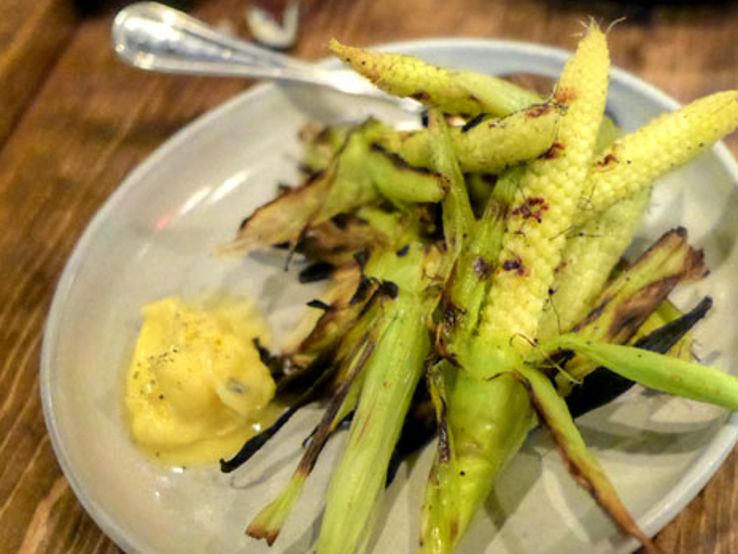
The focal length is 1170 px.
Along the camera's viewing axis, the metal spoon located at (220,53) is 36.9 centimetres out.
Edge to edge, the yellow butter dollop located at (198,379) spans 3.7 centimetres.
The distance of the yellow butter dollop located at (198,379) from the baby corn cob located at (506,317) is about 8.1 centimetres.
